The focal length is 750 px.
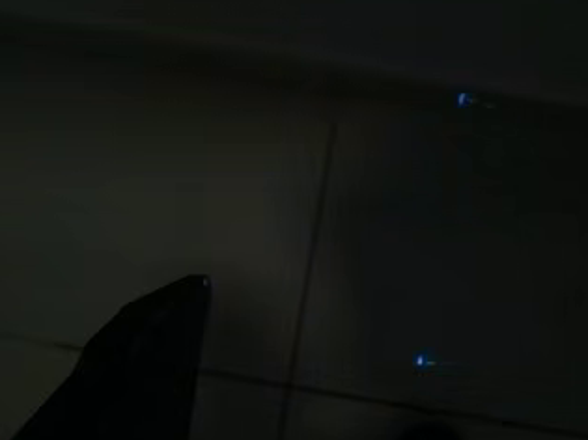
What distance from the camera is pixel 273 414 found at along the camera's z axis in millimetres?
622

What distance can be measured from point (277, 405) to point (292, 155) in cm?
20.8

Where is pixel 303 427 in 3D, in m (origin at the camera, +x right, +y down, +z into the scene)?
(0.008, 0.172, 0.618)

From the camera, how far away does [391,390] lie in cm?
61.3

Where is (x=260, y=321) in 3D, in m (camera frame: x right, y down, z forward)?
(-0.027, 0.085, 0.628)

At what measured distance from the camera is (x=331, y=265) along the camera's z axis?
0.625 m

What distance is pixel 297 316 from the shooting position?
0.625 metres

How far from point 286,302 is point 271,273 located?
28 mm

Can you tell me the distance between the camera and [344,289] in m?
0.622

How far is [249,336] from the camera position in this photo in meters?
0.628

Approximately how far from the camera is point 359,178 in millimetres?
625

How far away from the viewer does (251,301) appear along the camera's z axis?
0.630 m

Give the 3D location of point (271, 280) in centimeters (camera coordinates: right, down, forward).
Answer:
(-1.8, 5.1, 62.9)

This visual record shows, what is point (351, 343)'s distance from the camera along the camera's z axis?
2.031 ft
